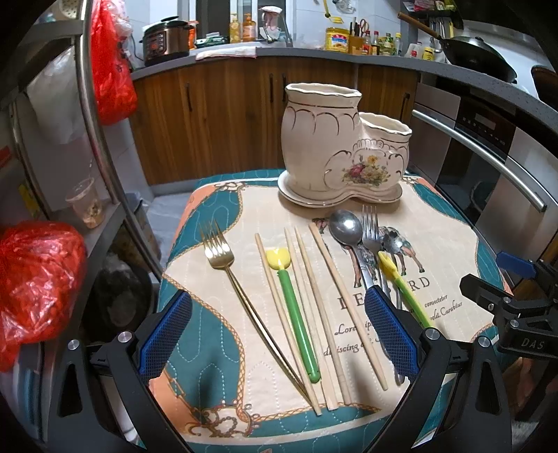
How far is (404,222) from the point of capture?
259 millimetres

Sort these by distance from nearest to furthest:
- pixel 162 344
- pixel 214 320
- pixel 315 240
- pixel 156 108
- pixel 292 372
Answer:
pixel 162 344
pixel 292 372
pixel 214 320
pixel 315 240
pixel 156 108

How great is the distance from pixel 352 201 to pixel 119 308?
0.70 m

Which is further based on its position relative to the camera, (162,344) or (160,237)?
(160,237)

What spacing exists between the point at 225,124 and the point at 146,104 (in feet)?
1.45

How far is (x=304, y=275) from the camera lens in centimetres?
20.5

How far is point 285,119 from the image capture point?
21.7cm

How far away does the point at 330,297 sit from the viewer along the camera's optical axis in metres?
0.19

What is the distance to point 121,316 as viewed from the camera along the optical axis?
49.0 centimetres

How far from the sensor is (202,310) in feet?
0.56

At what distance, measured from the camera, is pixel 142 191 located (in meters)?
1.05

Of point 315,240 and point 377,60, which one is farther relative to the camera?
point 377,60

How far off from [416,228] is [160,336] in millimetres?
302

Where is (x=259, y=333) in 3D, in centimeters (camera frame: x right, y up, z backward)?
(-1.6, -8.4, -16.1)

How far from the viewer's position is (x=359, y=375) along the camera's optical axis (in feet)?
0.43

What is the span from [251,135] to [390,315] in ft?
3.60

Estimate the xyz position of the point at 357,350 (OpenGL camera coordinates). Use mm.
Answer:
(63, -97, -147)
